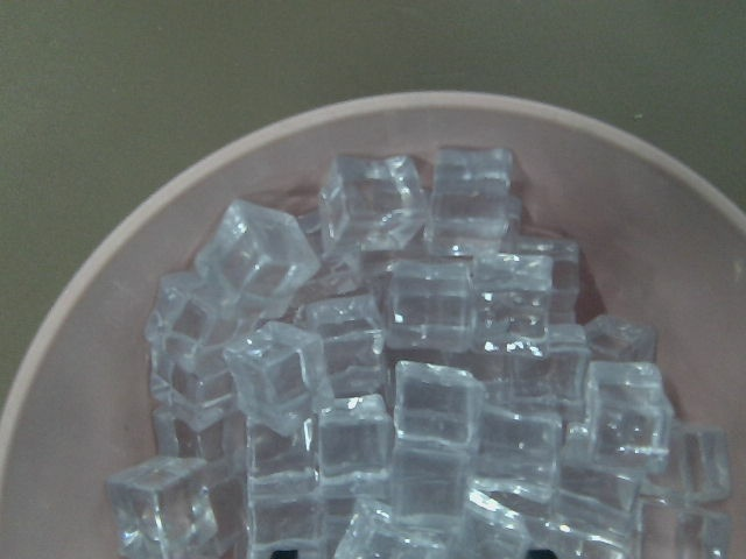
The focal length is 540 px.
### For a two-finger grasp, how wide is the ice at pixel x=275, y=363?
2.6 cm

